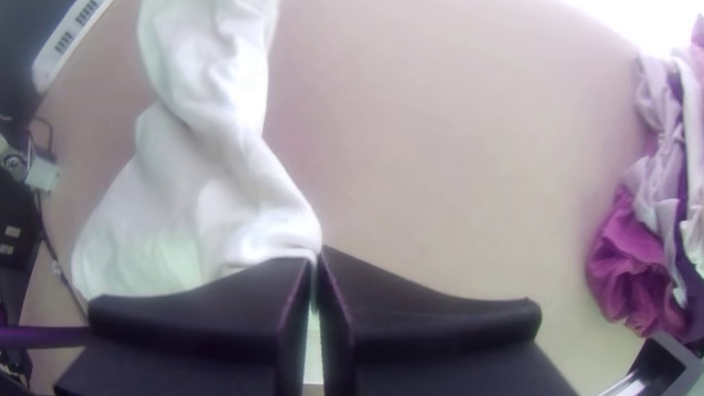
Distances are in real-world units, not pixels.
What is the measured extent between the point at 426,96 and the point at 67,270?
56.5cm

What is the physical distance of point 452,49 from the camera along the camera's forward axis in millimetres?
317

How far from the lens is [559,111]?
11.02 inches

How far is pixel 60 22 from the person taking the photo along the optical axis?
1.956 ft

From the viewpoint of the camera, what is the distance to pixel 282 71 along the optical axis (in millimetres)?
346

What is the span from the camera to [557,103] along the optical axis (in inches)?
11.09

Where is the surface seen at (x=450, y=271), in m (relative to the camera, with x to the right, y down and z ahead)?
(0.087, 0.065, 0.267)

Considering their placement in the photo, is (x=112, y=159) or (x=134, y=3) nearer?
(x=112, y=159)

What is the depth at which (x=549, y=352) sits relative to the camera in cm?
23.0

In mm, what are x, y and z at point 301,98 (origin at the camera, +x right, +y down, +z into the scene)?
(-54, -109, 333)

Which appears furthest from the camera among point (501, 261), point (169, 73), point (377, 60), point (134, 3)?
point (134, 3)

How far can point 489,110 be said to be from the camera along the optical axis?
29.4 centimetres

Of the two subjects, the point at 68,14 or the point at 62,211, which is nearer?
the point at 62,211

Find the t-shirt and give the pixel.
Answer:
(195,191)

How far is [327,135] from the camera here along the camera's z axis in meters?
0.317

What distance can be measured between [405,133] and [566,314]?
0.241 meters

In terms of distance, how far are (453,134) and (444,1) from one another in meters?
0.188

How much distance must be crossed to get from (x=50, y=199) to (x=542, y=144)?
743 millimetres
